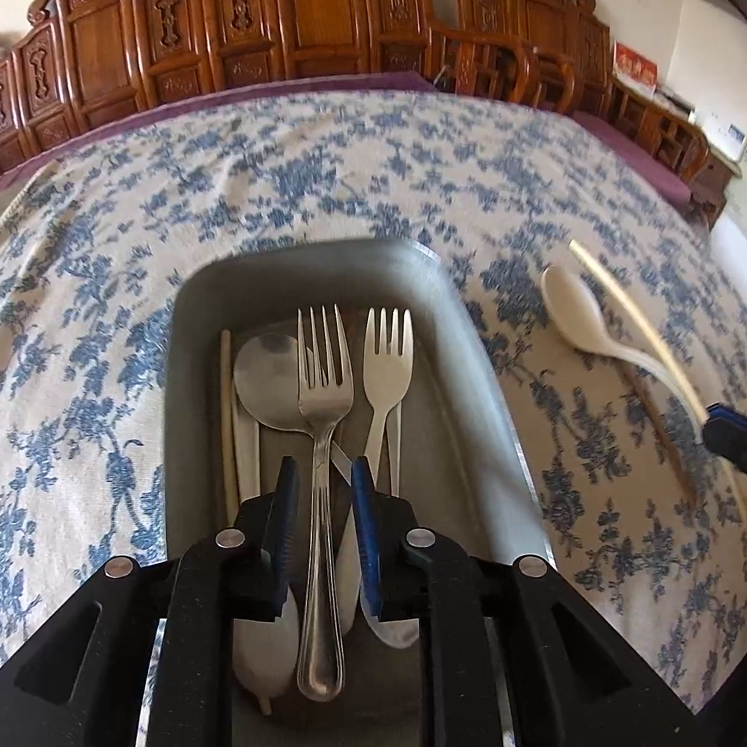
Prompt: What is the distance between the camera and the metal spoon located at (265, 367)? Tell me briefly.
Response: 0.174 m.

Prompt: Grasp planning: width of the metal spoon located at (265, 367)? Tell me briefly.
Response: 0.029 m

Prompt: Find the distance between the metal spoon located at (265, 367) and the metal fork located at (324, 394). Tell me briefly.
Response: About 0.032 m, straight-line.

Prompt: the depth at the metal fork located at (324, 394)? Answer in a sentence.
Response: Its depth is about 0.170 m.

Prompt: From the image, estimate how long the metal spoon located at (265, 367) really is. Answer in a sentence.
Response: It's about 0.047 m long.

